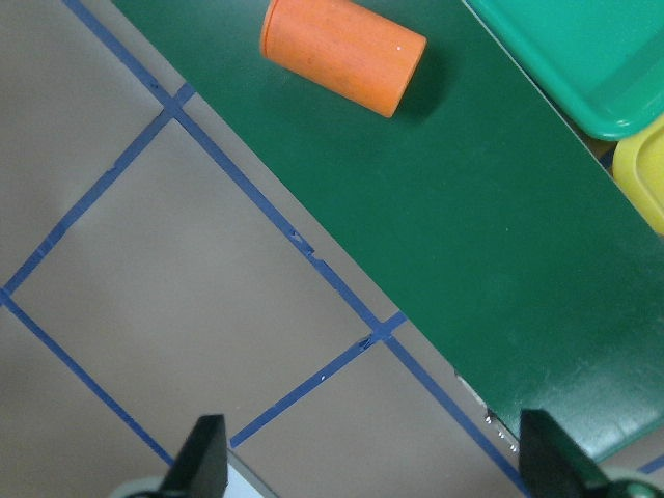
[INFO] which farther pixel (481, 72) or pixel (92, 306): Pixel (92, 306).
[INFO] 3D distance between pixel (481, 72) and pixel (415, 224): 9.7 centimetres.
[INFO] farther target (pixel (415, 224), pixel (51, 137)): Pixel (51, 137).
[INFO] spatial distance pixel (16, 80) to pixel (6, 156): 6.5 centimetres.
[INFO] pixel (6, 156) camera distance: 40.9 centimetres.
[INFO] farther item, pixel (16, 80) vs pixel (589, 31): Pixel (16, 80).
